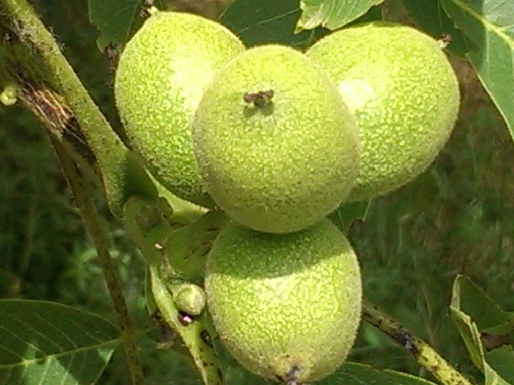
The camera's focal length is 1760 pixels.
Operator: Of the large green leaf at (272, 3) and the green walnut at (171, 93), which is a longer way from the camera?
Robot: The large green leaf.
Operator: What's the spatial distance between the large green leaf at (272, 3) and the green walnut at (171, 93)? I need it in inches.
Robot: 3.8 inches.
